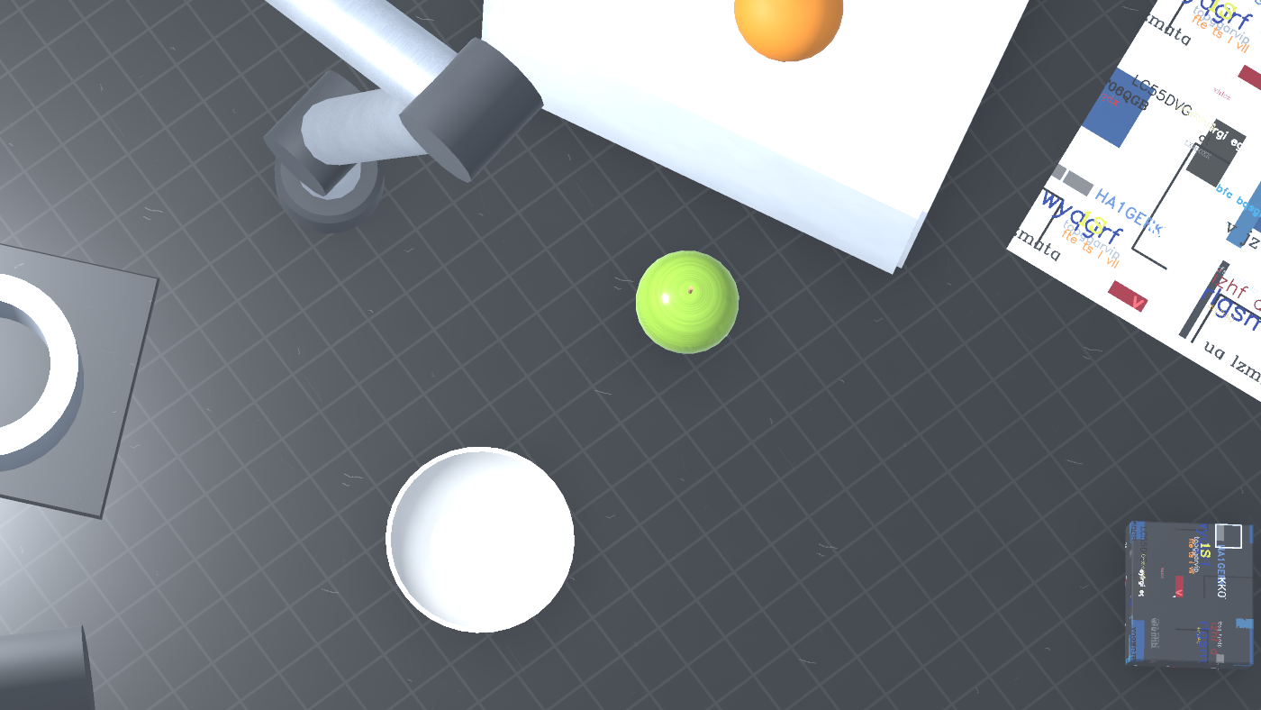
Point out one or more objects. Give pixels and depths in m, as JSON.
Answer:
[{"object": "box", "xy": [1189, 595], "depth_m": 2.856}]

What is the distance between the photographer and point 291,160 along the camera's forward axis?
2.781 meters

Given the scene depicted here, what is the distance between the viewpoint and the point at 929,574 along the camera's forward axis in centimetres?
288.0

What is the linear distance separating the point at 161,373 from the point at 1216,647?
68.6cm

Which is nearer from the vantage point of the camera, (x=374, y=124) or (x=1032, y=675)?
(x=374, y=124)

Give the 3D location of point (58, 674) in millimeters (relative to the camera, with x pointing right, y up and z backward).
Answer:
(-278, -156, -2219)

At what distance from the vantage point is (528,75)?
2.870m

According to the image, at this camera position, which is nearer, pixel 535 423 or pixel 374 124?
pixel 374 124

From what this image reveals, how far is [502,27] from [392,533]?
322mm

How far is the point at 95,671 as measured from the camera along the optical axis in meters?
2.842

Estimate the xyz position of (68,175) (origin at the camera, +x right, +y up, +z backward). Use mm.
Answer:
(-359, 115, -2907)

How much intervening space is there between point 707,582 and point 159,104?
466 mm

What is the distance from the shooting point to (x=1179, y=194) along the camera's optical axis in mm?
2938

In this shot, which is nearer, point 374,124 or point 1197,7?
point 374,124

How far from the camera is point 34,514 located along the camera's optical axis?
2.861m

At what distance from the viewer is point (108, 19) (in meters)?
2.929

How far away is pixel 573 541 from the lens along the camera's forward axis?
2.837 metres

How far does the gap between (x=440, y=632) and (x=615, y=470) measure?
0.497 feet
